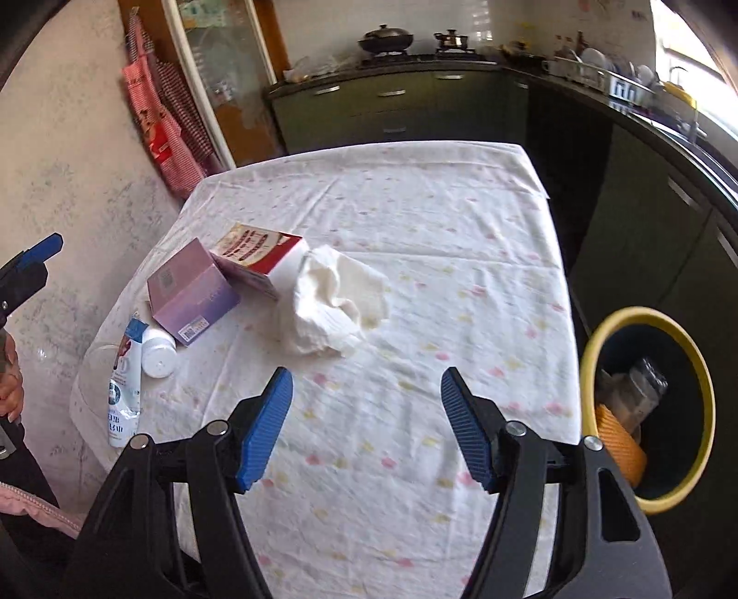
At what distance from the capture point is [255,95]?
109.2cm

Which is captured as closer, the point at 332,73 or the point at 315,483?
the point at 315,483

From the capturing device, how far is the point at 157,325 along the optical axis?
8.55 inches

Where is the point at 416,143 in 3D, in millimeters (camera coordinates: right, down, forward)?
(78, -243, 380)

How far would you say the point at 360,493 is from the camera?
0.145 metres

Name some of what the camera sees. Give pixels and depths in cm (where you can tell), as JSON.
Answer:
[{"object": "yellow-rimmed blue bin", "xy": [646, 415]}, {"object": "tissue", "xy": [335, 304], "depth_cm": 21.0}]

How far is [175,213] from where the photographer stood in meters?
0.963

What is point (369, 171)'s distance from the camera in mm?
387

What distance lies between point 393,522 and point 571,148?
1138mm

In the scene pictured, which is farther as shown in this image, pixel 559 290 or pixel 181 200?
pixel 181 200

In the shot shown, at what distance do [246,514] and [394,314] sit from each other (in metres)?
0.190

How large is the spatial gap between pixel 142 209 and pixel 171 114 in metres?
0.403

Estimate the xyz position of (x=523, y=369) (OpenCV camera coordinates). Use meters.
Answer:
(0.111, 0.048, 0.173)

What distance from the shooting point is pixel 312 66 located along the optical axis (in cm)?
121.9

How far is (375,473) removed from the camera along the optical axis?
0.152 meters

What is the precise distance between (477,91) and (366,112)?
23.99 inches

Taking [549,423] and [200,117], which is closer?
[549,423]

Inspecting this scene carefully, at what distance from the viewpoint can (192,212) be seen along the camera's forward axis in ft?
1.459
